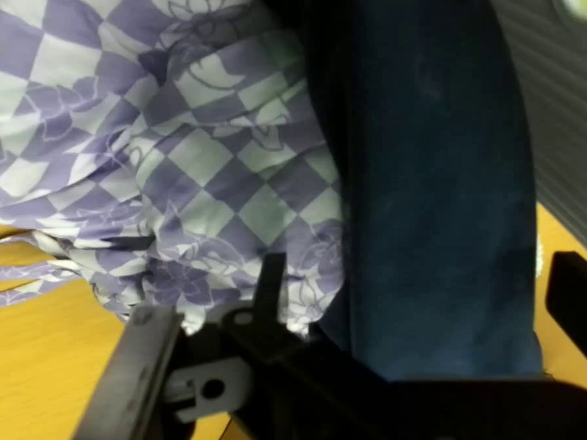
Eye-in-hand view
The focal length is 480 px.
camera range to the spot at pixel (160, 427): 9 centimeters
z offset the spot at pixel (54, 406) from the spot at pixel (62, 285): 6 centimeters
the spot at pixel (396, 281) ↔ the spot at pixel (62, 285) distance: 22 centimeters
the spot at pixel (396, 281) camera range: 14 centimeters
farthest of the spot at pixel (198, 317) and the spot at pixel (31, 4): the spot at pixel (198, 317)
